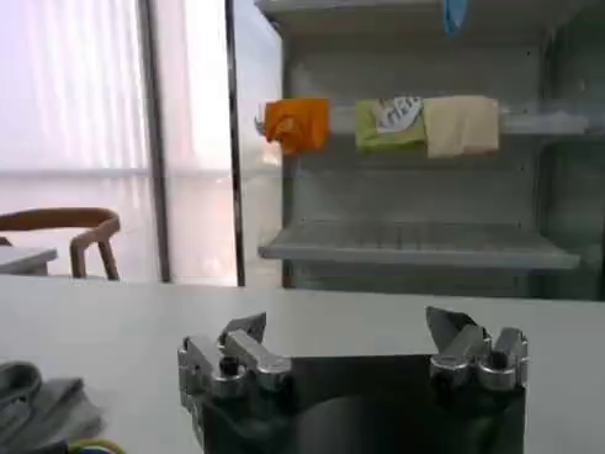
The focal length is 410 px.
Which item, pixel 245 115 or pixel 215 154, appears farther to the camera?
pixel 215 154

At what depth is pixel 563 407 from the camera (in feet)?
1.086

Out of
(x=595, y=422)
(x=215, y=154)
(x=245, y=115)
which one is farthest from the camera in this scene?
(x=215, y=154)

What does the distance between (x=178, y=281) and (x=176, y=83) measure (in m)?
0.929

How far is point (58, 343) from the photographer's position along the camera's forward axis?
503 millimetres

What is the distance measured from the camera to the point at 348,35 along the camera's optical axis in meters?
1.397

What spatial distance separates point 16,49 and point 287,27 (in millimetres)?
1519

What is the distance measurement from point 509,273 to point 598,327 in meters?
0.982

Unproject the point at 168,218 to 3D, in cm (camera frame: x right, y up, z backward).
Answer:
(-63.9, 3.7, -202.3)

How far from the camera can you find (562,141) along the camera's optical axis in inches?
47.50

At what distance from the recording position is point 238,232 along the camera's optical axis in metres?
1.145

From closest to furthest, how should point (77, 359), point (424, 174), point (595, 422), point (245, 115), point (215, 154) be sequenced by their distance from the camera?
point (595, 422), point (77, 359), point (245, 115), point (424, 174), point (215, 154)

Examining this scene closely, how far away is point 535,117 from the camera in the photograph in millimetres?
1025

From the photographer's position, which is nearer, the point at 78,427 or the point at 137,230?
the point at 78,427

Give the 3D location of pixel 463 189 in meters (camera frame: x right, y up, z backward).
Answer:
(0.582, 0.135, -1.426)

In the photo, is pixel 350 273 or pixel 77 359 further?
pixel 350 273

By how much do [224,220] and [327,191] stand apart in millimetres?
603

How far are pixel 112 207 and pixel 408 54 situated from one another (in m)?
1.566

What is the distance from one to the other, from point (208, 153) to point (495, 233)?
1.277 metres

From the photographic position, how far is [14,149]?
219.4cm

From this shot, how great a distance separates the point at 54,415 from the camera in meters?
0.361

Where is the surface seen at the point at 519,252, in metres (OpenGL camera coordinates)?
(0.609, -0.071, -1.091)

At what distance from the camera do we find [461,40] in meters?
1.376
